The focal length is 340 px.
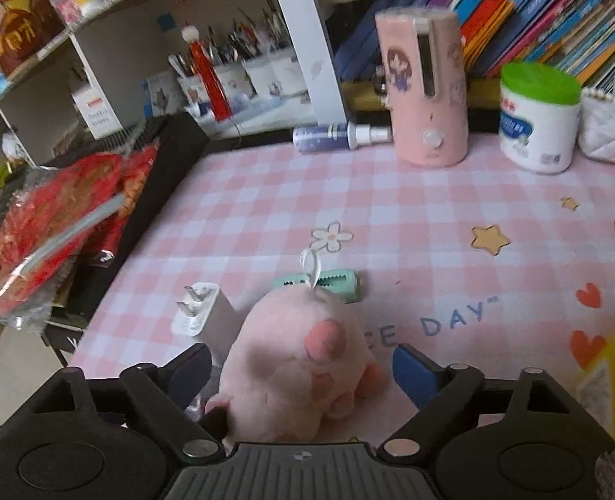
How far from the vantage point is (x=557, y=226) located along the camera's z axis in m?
0.256

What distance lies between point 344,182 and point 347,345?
0.772 feet

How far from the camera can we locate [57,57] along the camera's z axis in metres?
0.609

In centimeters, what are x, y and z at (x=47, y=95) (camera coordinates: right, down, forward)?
(-74.1, -46.1, 70.5)

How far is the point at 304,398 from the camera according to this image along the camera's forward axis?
6.45 inches

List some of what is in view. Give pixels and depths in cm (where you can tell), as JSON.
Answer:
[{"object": "pink plush toy", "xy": [304, 366], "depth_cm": 16.4}, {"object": "mint-green clip", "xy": [336, 283]}, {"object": "pink humidifier", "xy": [427, 85], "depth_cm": 28.3}, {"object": "spray bottle", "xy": [339, 136], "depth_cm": 39.9}, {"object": "green-lidded white tub", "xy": [537, 117], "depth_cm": 26.5}]

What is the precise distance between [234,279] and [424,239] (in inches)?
6.86

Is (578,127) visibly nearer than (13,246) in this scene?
Yes

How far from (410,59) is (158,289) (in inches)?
13.20

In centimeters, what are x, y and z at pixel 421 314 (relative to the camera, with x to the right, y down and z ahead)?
(8.3, 4.7, 23.9)

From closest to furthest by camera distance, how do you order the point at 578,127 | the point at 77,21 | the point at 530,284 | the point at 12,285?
the point at 530,284
the point at 578,127
the point at 12,285
the point at 77,21

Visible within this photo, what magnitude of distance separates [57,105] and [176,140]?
656mm

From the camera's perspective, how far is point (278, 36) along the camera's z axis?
1.764ft

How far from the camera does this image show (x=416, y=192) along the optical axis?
13.05 inches

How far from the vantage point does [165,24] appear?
623 millimetres

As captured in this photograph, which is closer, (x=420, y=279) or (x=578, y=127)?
(x=420, y=279)

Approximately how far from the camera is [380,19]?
0.884 feet

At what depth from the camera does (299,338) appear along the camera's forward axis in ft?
0.537
